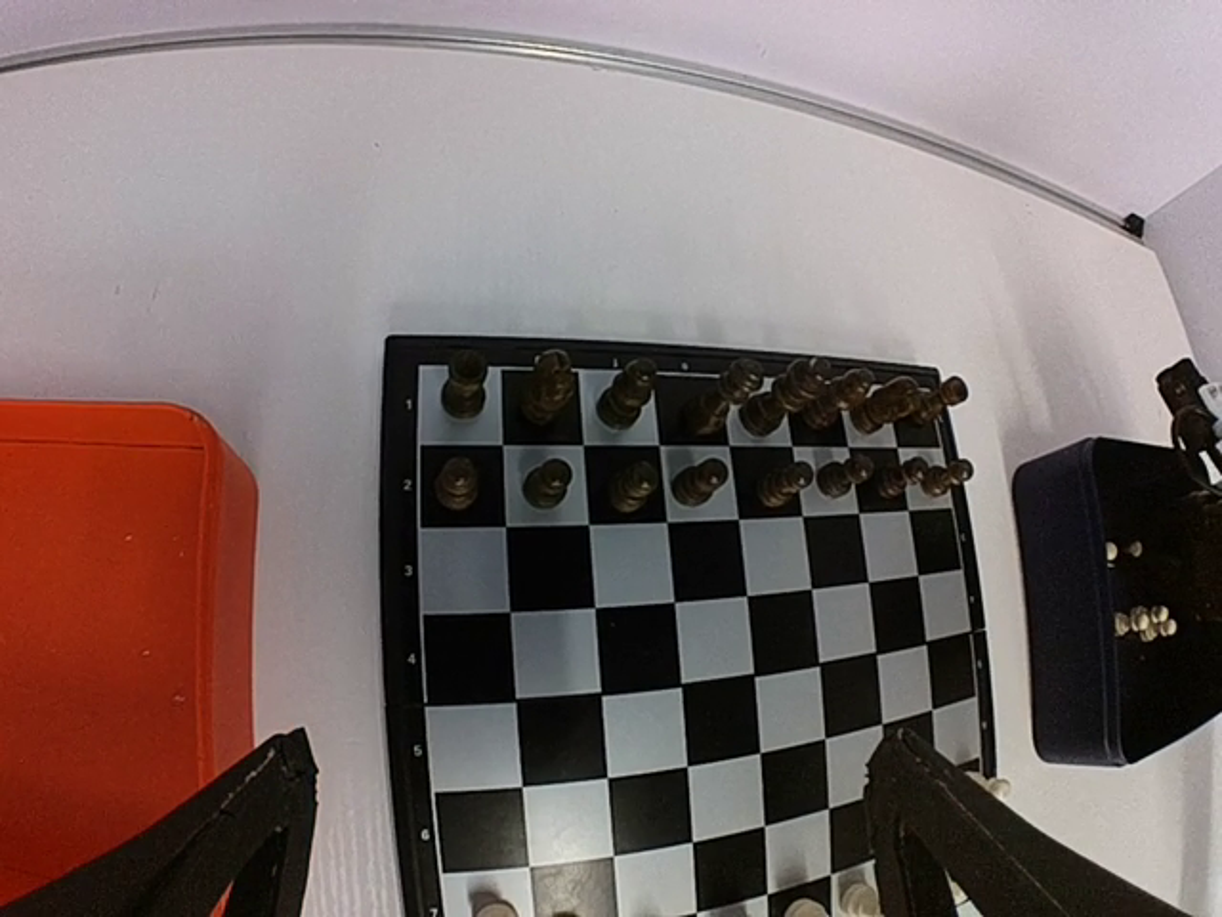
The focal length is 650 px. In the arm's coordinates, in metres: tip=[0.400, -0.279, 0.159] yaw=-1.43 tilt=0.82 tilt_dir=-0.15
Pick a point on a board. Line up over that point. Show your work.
Board: at (642, 705)
Where the gripper would land: (480, 715)
Offset right in the picture ~ 0.060 m
Offset up in the picture ~ 0.004 m
Picture right, in the arm's axes = (cos(yaw), sin(yaw)) = (cos(-1.43), sin(-1.43)) = (0.140, -0.990)
Picture up, in the arm's axes = (-sin(yaw), cos(yaw)) = (0.990, 0.140)
Move = offset right * picture right + offset up * picture up = 0.060 * (0.140, -0.990) + 0.004 * (0.990, 0.140) = (0.012, -0.059) m
Goal = tip + move = (0.400, -0.279) + (0.012, -0.059) = (0.412, -0.338) m
Distance to move = sqrt(0.012**2 + (-0.059)**2) = 0.060 m
Lined up before moving (within 0.02 m)? 0.060 >= 0.02, so no
